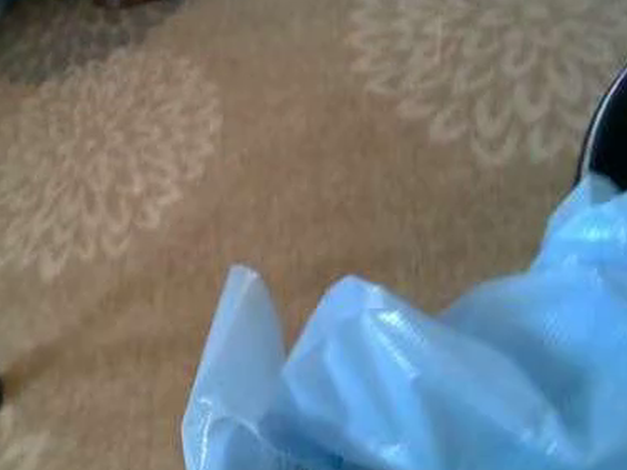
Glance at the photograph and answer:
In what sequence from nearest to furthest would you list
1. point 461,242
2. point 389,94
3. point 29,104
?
point 461,242
point 389,94
point 29,104

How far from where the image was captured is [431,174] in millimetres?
569

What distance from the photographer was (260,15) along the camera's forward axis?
2.575 feet

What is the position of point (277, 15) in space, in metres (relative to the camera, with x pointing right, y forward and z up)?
(-0.052, 0.779, 0.229)

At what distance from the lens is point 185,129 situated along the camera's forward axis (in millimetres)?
654

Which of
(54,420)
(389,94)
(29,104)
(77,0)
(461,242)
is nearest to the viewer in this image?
(54,420)

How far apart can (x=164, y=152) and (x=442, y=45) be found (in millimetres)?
348

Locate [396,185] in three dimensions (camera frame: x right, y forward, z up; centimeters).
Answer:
(8.1, 56.3, 3.6)

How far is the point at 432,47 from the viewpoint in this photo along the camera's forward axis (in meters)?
0.693

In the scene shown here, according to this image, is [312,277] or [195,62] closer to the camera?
[312,277]

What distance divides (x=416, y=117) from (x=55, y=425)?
0.437 metres

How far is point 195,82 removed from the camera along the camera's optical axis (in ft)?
2.323

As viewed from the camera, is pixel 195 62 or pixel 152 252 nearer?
pixel 152 252

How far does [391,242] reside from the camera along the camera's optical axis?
52.0 cm

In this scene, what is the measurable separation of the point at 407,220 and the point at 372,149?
0.091 meters

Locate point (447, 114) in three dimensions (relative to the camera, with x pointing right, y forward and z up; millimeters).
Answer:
(143, 618, 97)

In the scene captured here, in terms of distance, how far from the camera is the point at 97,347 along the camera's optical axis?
0.479 metres

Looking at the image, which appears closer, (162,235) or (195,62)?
(162,235)

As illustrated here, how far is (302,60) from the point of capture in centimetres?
71.0

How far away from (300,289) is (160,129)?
0.273m

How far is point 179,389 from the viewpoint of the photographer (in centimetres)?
44.9

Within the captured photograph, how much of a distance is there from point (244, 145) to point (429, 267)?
240 millimetres

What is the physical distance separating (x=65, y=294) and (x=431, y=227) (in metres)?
0.361
